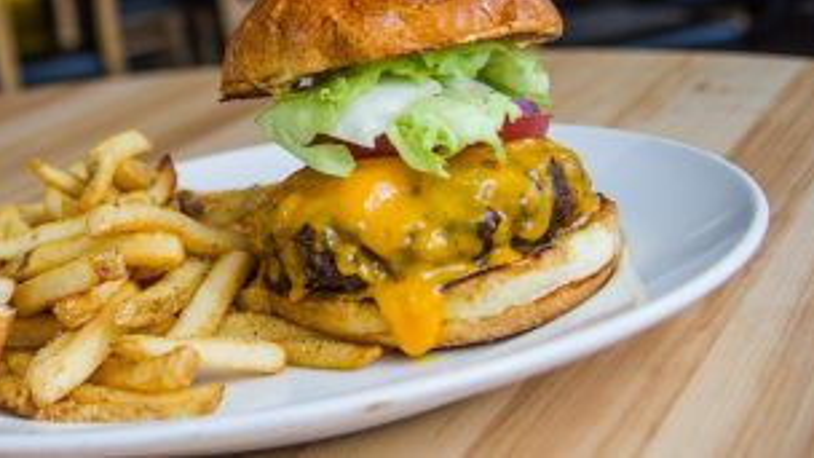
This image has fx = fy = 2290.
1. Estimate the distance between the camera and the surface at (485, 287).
0.688 m
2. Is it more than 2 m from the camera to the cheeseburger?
no
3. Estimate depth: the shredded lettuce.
0.714 m
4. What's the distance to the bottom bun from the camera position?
0.689 m
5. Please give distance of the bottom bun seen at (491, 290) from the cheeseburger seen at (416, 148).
0.050 m
